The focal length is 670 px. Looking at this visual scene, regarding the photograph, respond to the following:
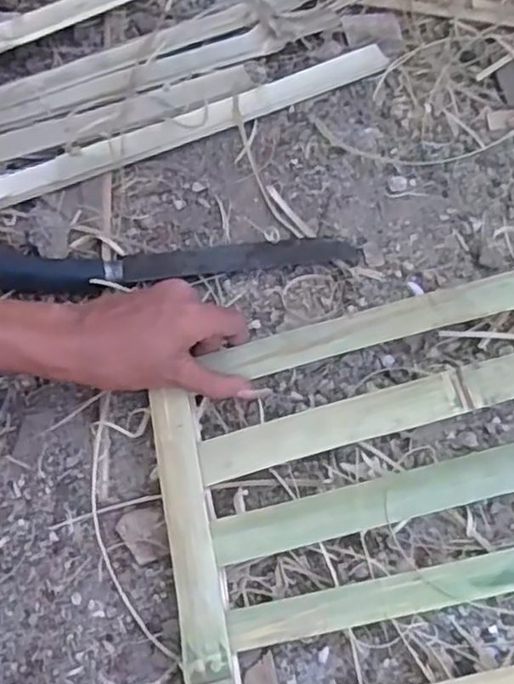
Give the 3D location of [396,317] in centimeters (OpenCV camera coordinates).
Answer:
(9.9, -1.7, 47.6)

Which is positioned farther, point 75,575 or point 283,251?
point 283,251

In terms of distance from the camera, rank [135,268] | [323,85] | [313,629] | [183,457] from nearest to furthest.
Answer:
[313,629] → [183,457] → [135,268] → [323,85]

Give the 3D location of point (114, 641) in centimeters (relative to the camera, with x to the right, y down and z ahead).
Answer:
(-9.1, 19.2, 42.6)

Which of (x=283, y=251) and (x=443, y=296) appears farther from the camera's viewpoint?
(x=283, y=251)

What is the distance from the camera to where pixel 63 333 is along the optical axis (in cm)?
41.8

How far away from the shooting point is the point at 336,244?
1.771 feet

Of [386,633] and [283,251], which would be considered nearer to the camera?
[386,633]

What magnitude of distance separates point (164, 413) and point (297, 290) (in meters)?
0.149

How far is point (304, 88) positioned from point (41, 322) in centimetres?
33.0

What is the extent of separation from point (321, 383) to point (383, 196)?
0.177 metres

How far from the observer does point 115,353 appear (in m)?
0.425

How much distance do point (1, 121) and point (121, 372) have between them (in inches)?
11.67

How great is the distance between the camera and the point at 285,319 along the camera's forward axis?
0.520 metres

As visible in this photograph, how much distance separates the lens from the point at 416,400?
1.495 ft

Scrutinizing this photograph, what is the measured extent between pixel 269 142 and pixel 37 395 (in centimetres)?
28.8

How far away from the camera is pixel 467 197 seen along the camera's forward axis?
0.565 metres

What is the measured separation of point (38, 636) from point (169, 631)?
0.086 metres

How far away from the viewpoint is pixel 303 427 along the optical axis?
0.456 metres

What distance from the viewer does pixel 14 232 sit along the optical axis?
0.555 m

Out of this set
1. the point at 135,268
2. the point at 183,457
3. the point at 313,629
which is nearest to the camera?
the point at 313,629

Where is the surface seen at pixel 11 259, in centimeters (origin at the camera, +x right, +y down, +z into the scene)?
(-19.1, -6.4, 52.5)

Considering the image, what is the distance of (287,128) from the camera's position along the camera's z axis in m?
0.590
